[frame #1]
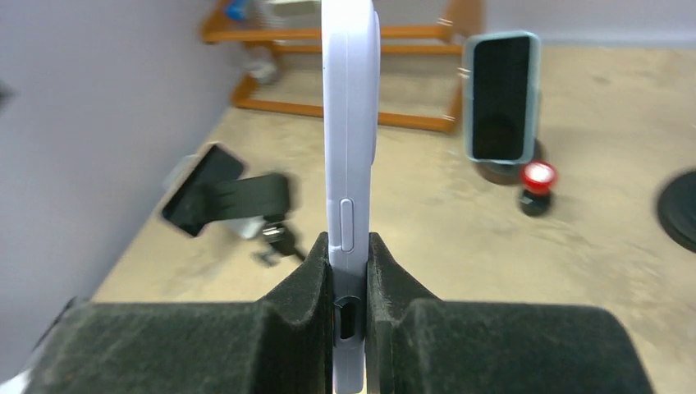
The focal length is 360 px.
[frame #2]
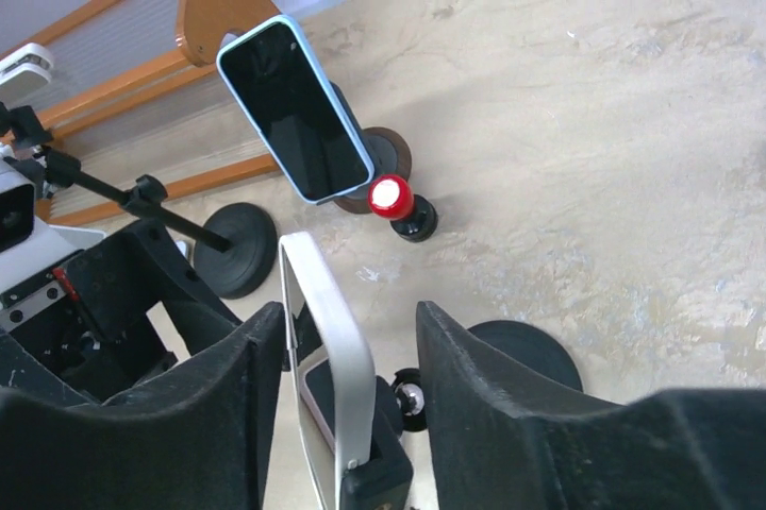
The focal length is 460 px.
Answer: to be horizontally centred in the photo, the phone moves right.
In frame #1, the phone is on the right.
